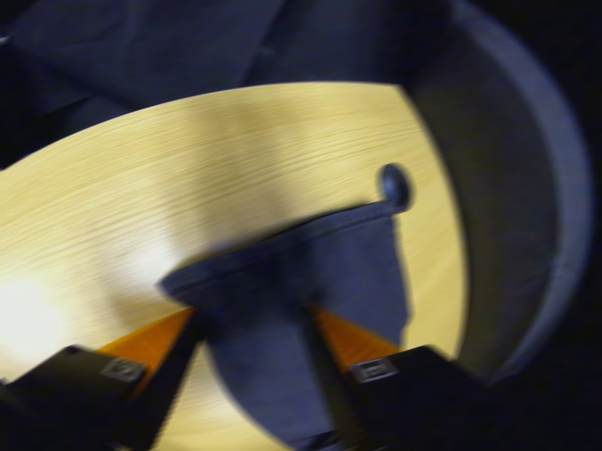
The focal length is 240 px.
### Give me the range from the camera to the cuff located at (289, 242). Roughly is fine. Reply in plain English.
The cuff located at (289, 242) sits about 175 mm away.

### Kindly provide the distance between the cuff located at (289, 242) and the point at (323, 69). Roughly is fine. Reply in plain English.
roughly 400 mm

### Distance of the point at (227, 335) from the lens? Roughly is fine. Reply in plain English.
The depth is 146 mm.

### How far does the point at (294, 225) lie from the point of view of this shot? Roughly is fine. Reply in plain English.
It's roughly 192 mm from the lens.

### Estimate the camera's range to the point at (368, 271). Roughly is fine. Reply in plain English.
About 212 mm from the camera.

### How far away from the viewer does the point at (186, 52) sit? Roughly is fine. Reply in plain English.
It's about 284 mm away.

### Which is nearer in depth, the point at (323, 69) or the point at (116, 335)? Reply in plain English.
Looks like the point at (116, 335).

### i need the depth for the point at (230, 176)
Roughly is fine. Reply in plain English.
The camera is 170 mm from the point at (230, 176).

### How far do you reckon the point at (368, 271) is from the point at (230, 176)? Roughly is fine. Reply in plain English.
About 157 mm, straight-line.

